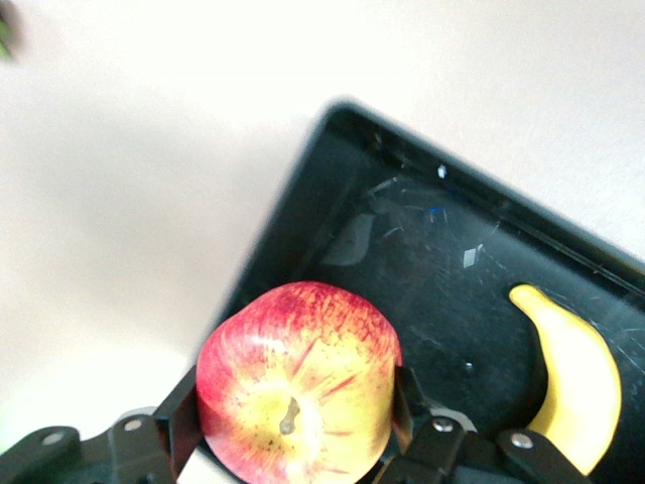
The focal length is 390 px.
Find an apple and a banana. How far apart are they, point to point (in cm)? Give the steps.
Apple: pixel (296, 368), depth ≈ 11.4 cm
Banana: pixel (578, 413), depth ≈ 23.7 cm
Offset in the image plane ≈ 17.7 cm
Depth offset = 23.7 − 11.4 = 12.3 cm
Distance = √(offset in the image plane² + depth offset²) = √(17.7² + 12.3²) = 21.6 cm
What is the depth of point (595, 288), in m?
0.26
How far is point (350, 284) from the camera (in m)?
0.31
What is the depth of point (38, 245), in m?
0.41
